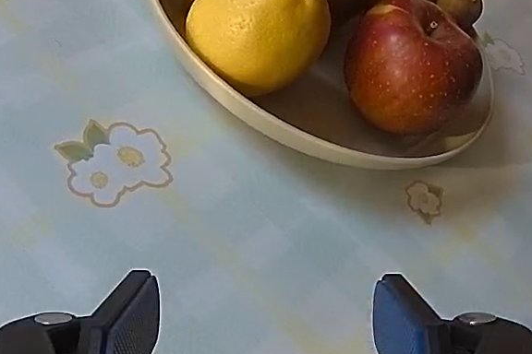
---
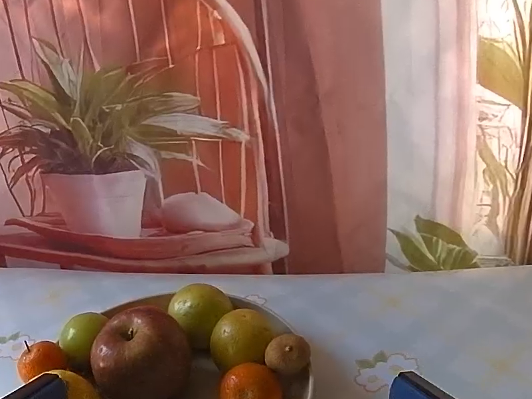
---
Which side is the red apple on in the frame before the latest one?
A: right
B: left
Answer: A
